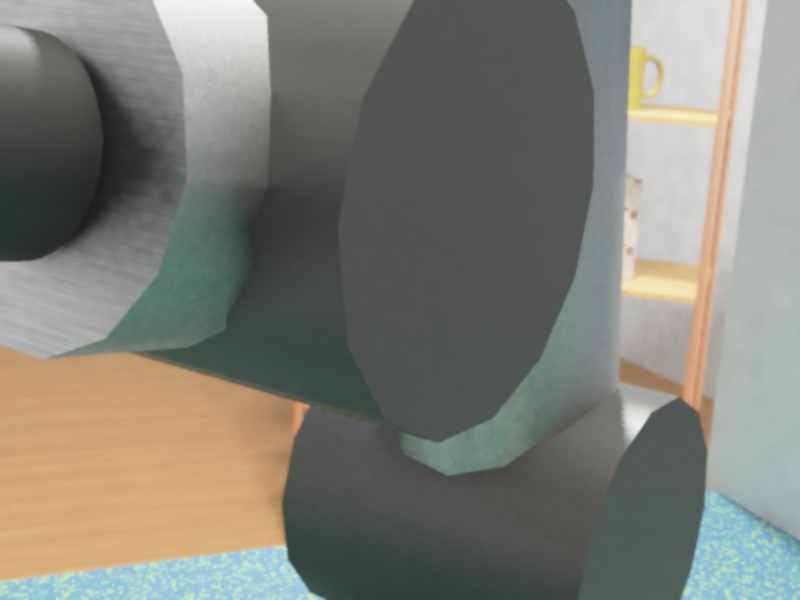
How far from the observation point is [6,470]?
2504mm

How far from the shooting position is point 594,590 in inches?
14.53

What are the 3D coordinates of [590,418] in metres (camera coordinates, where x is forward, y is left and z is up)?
(0.384, -0.059, -0.037)

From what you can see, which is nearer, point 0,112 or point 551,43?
point 0,112

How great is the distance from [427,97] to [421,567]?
20.0 centimetres

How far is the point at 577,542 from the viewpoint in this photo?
361 mm

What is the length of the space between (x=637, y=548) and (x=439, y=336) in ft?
0.562

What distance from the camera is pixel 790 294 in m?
0.689

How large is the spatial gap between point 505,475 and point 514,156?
5.59 inches

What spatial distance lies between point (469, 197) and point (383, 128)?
0.117 feet

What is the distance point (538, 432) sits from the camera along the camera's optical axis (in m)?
0.379

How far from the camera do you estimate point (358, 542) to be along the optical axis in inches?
15.90

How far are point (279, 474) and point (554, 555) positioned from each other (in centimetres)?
225.0

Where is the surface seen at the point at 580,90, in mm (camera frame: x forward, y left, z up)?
(285, -41, 48)

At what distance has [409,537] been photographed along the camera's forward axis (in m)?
0.391

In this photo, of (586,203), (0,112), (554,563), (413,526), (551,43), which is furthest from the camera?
(413,526)

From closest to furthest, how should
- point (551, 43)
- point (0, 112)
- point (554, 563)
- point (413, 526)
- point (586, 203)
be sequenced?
1. point (0, 112)
2. point (551, 43)
3. point (586, 203)
4. point (554, 563)
5. point (413, 526)

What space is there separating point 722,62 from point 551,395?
2987mm

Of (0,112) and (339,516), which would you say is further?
(339,516)

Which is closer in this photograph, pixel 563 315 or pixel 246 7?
pixel 246 7

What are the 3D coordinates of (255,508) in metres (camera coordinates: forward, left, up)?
(2.400, 0.279, -0.403)

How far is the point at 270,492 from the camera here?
2481 millimetres

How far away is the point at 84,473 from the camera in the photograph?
2.515 meters
